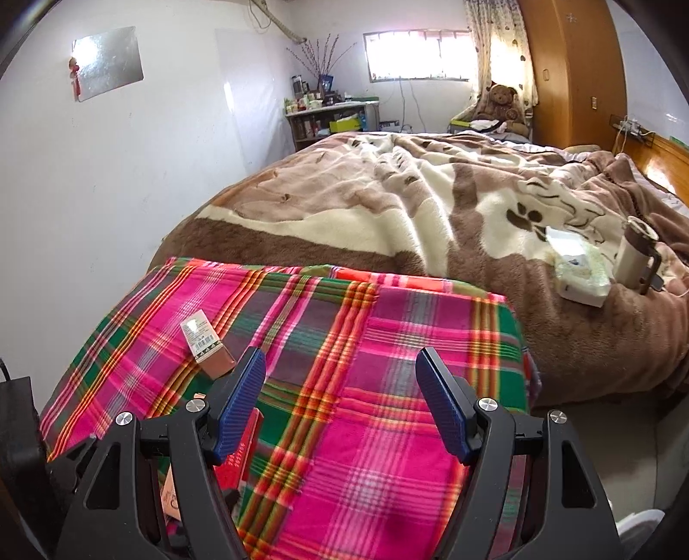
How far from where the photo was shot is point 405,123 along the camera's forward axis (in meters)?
2.046

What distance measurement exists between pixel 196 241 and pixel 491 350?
1.873ft

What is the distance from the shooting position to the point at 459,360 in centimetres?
19.7

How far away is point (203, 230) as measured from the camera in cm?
53.6

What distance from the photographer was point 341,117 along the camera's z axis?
6.375 ft

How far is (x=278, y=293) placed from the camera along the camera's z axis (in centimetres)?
29.7

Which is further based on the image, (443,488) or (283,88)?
(283,88)

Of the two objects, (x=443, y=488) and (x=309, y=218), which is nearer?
(x=443, y=488)

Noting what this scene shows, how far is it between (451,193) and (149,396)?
68.0 centimetres

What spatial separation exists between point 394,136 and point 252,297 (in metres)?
1.136

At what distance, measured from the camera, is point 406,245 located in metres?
0.415

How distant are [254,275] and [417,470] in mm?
281

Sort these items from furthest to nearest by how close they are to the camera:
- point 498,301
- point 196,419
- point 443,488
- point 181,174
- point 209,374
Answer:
1. point 181,174
2. point 498,301
3. point 209,374
4. point 443,488
5. point 196,419

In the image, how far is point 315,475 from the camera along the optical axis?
14.6 cm

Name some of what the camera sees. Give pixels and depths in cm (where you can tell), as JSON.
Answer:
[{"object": "wooden wardrobe", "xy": [573, 73]}, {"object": "cloth", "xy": [388, 431], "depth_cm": 16.5}, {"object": "tissue pack", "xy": [579, 267]}, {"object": "red box", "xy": [239, 452]}, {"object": "steel flask", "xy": [635, 254]}]

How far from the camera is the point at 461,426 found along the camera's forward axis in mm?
67

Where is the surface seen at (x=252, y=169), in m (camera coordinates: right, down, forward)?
(-0.611, -0.831, 1.703)

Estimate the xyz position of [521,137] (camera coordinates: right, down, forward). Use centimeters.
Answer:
(142.5, -115.3, 144.8)
